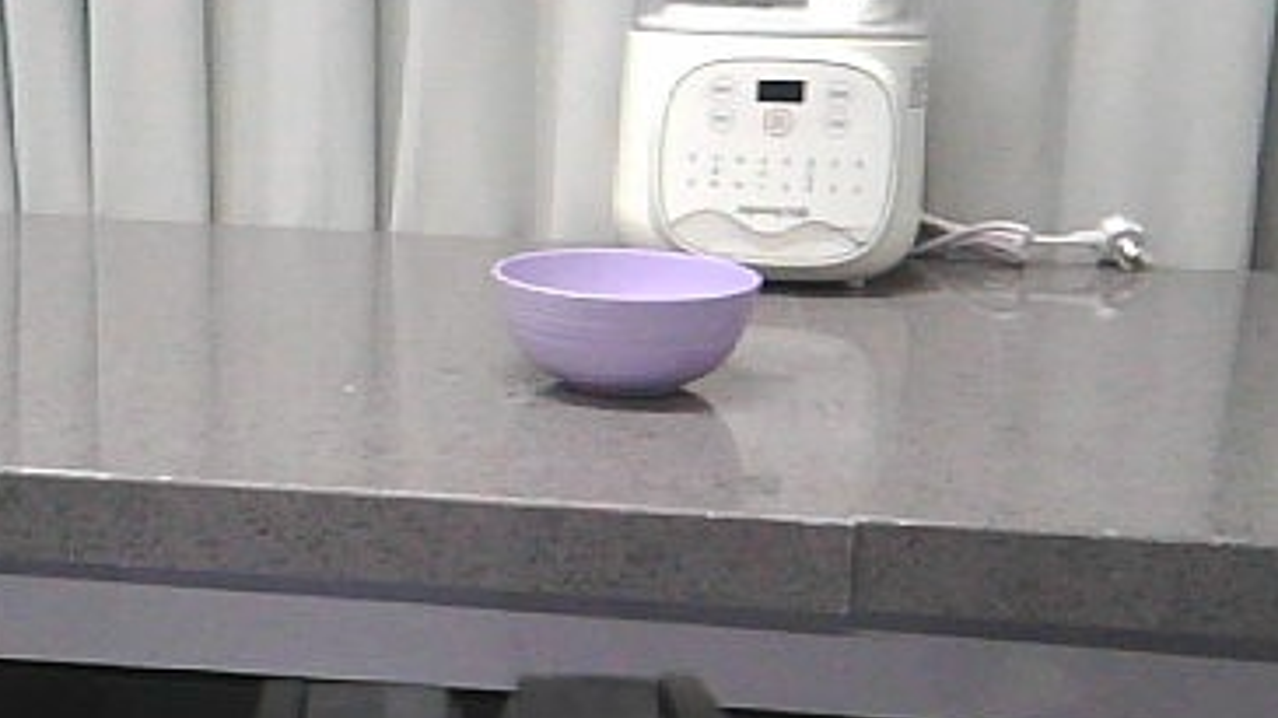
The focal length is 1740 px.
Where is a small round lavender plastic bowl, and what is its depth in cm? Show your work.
Location: (624, 320)
Edges: (509, 322), (744, 322)
Size in pixels = 744 - 509 = 235 px
Actual size ≈ 11.3 cm
Depth = focal length * actual size / size in pixels = 1740 * 11.3 / 235 = 83.7 cm
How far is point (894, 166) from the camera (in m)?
1.099
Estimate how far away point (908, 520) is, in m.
0.684
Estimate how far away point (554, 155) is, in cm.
131.2
